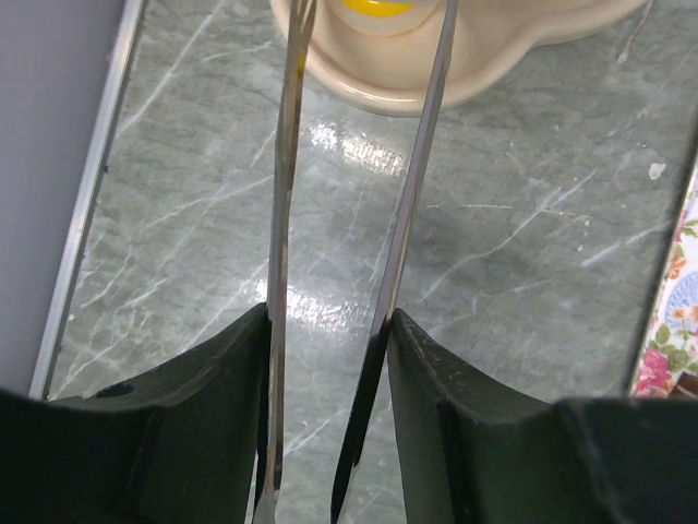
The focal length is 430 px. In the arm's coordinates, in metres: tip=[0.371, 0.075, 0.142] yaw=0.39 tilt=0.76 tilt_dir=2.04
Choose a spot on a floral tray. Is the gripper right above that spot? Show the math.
Floral tray: pixel (665, 371)
Where the gripper would land: (355, 267)
Error right in the picture ≈ 0.198 m
Error up in the picture ≈ -0.062 m
Picture right, in the arm's axes = (cos(yaw), sin(yaw)) = (cos(0.39), sin(0.39)) = (0.925, 0.380)
Picture up, in the arm's axes = (-sin(yaw), cos(yaw)) = (-0.380, 0.925)
Move = error right · picture right + error up · picture up = 0.198 · (0.925, 0.380) + (-0.062) · (-0.380, 0.925) = (0.207, 0.018) m
Target = tip + move = (0.371, 0.075) + (0.207, 0.018) = (0.578, 0.093) m
Distance to move = √(0.207² + 0.018²) = 0.208 m
Lined up (within 0.02 m)? 0.208 ≥ 0.02, so no
